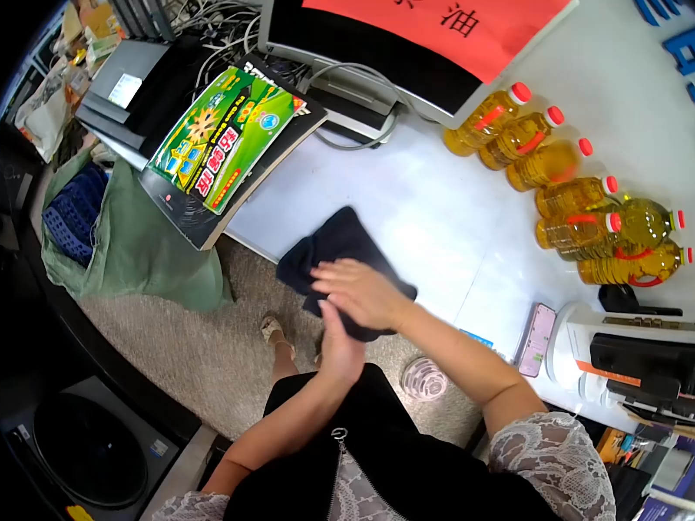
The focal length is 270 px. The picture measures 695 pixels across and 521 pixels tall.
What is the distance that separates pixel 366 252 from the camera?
0.421 m

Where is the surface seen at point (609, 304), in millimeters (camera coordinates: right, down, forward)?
(740, 121, 475)

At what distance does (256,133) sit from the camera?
0.283 metres

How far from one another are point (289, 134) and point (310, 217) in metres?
0.149

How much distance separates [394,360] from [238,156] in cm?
119.6

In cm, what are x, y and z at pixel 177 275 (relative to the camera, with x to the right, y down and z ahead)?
(-56.1, 4.4, 74.9)

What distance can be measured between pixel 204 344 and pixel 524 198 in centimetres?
141.3

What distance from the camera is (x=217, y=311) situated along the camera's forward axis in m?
1.173

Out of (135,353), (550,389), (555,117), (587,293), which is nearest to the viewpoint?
(555,117)

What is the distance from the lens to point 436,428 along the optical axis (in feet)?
3.825

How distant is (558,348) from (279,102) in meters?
0.697

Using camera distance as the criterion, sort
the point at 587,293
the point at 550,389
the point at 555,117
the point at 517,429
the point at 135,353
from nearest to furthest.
the point at 517,429 < the point at 555,117 < the point at 550,389 < the point at 587,293 < the point at 135,353

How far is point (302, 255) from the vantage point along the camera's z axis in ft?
1.294

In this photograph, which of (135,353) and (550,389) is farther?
(135,353)

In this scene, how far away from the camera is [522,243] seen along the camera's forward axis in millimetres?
471

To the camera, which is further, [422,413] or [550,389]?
[422,413]

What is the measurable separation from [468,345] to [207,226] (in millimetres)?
363

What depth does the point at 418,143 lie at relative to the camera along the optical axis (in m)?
0.467

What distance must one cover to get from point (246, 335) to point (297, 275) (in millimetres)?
950

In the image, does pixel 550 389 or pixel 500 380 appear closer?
pixel 500 380

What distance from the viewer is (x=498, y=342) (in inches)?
17.60

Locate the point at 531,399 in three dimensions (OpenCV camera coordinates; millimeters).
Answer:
(239, 185, 254)

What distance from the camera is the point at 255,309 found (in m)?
1.197
